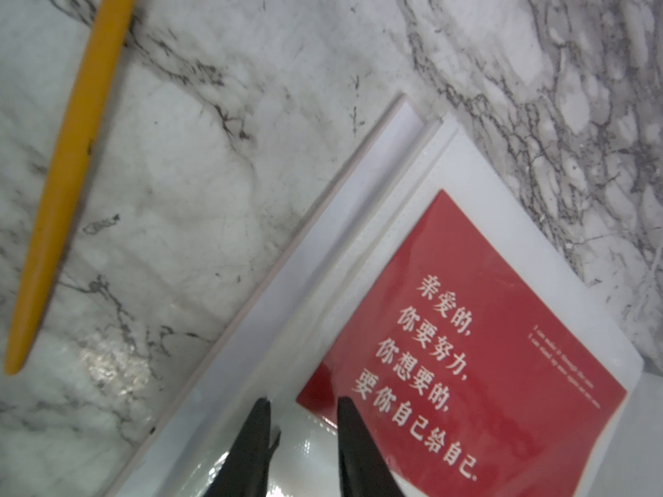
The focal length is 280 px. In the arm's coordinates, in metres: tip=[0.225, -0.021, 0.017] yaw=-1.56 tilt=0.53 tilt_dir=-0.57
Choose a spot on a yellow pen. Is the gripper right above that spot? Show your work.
Yellow pen: pixel (65, 172)
Going straight down, the gripper lands at: (299, 409)
Gap right in the picture ≈ -0.066 m
Gap up in the picture ≈ 0.072 m
Picture right, in the arm's axes = (cos(yaw), sin(yaw)) = (cos(-1.56), sin(-1.56)) = (0.011, -1.000)
Picture up, in the arm's axes = (-sin(yaw), cos(yaw)) = (1.000, 0.011)
Move = gap right × picture right + gap up × picture up = -0.066 × (0.011, -1.000) + 0.072 × (1.000, 0.011) = (0.071, 0.067) m
Target = tip + move = (0.225, -0.021) + (0.071, 0.067) = (0.296, 0.046) m
Length of the move = √(0.071² + 0.067²) = 0.098 m
Lined up (within 0.02 m)? 0.098 ≥ 0.02, so no
